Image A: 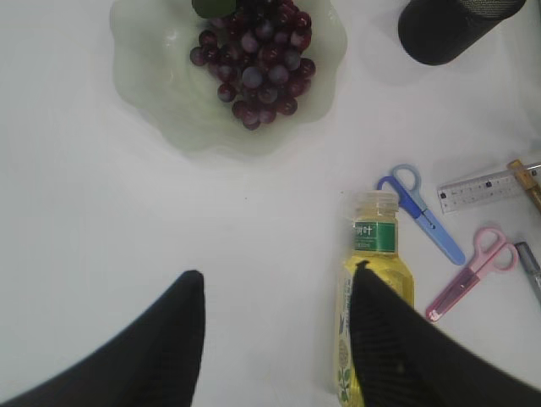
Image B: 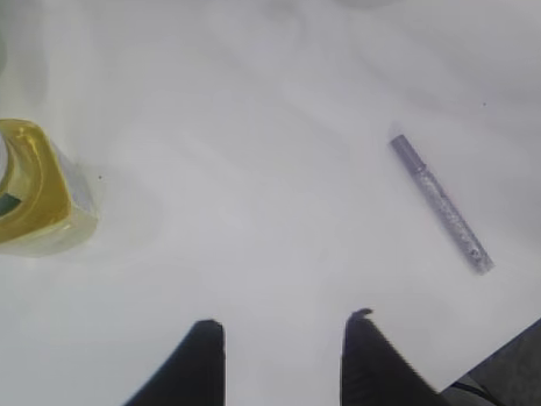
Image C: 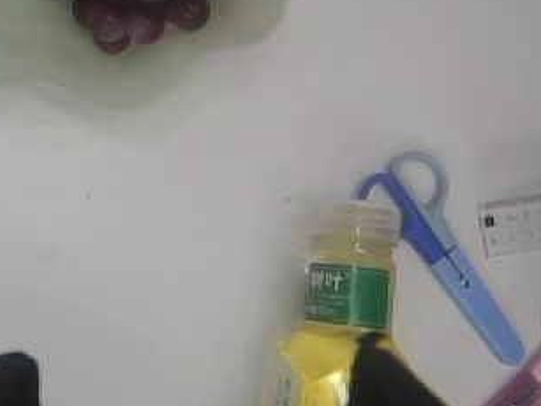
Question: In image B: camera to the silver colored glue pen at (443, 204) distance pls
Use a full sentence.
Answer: Measured from the camera, the silver colored glue pen at (443, 204) is 0.454 meters away.

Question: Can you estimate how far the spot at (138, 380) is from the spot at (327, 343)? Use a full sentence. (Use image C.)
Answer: A string stretched from the spot at (327, 343) to the spot at (138, 380) would measure 0.096 meters.

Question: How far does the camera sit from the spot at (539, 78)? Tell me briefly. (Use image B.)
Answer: The camera depth at the spot at (539, 78) is 0.492 meters.

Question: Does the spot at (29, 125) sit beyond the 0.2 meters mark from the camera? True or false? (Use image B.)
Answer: true

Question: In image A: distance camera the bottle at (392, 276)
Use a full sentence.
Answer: The estimated depth of the bottle at (392, 276) from the camera is 0.380 meters.

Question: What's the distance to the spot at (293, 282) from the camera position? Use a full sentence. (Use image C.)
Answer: The camera sees the spot at (293, 282) at a depth of 0.449 meters.

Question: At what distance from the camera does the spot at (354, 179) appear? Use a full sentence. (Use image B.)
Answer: The distance from the camera to the spot at (354, 179) is 0.454 meters.

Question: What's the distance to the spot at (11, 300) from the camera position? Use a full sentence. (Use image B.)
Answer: The z-distance from the camera to the spot at (11, 300) is 0.402 meters.

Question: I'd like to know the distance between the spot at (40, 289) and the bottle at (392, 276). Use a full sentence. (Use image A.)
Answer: The vector from the spot at (40, 289) to the bottle at (392, 276) has a length of 0.337 meters.

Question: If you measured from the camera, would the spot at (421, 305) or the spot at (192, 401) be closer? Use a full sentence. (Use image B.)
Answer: In the depth comparison of the spot at (421, 305) and the spot at (192, 401), the closer one is the spot at (192, 401).

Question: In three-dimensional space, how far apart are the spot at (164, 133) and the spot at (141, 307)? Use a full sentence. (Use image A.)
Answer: The actual distance between the spot at (164, 133) and the spot at (141, 307) is close to 0.174 meters.

